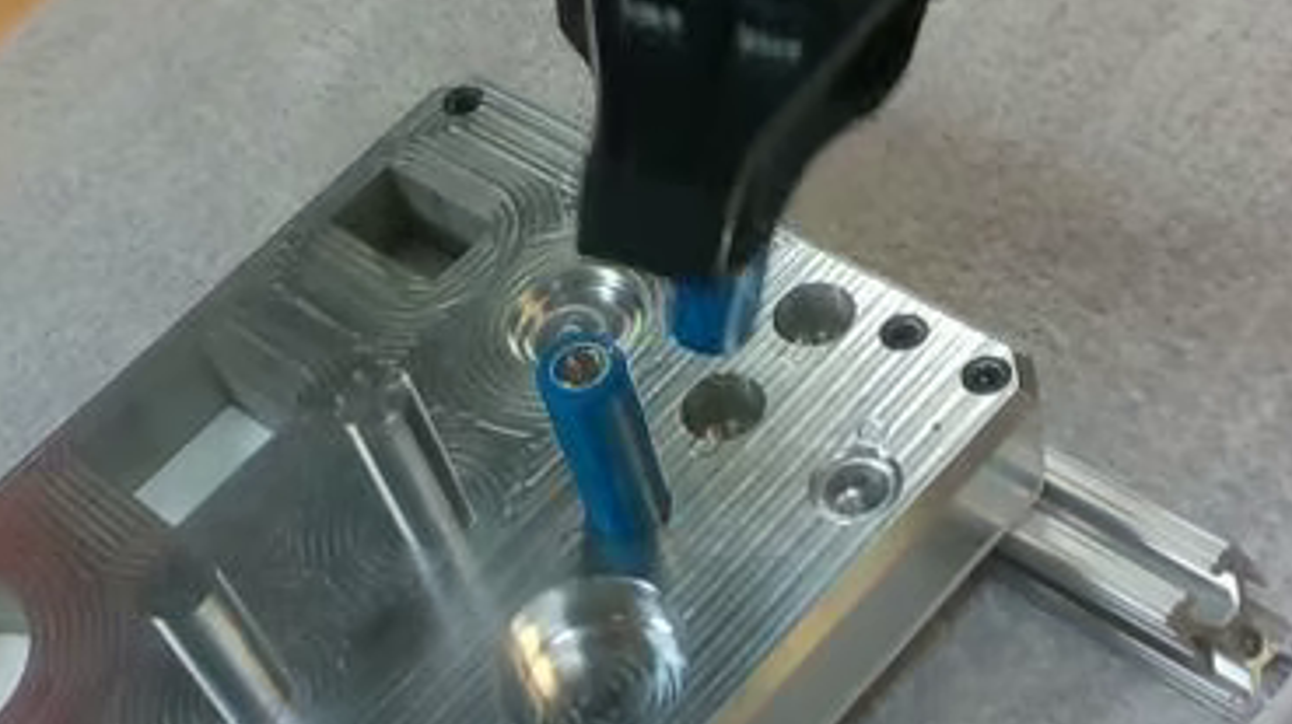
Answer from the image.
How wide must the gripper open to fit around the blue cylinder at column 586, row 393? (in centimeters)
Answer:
about 1.7 cm
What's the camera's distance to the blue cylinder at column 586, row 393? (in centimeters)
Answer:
about 39.5 cm
